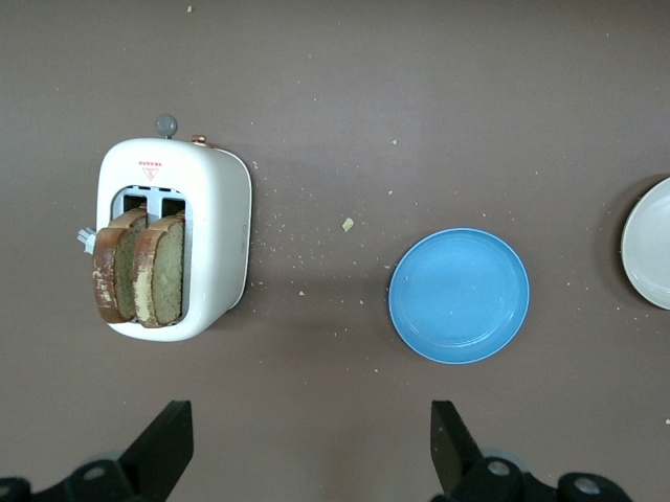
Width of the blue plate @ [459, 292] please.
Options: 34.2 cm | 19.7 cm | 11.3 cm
19.7 cm
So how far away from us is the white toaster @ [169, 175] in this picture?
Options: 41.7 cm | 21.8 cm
41.7 cm
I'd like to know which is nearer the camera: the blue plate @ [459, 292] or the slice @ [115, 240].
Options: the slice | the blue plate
the slice
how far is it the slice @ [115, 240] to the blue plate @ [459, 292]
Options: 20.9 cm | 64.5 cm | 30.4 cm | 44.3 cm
44.3 cm
